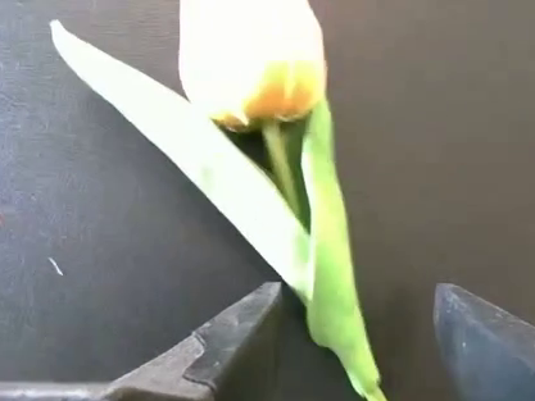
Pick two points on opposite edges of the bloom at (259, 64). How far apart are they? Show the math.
True size ≈ 3.6 cm
Opposite edges: (178, 64), (325, 64)
Apparent size = 325 - 178 = 147 px
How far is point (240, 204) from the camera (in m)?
0.104
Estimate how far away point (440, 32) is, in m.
0.136
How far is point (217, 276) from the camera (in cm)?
11.8
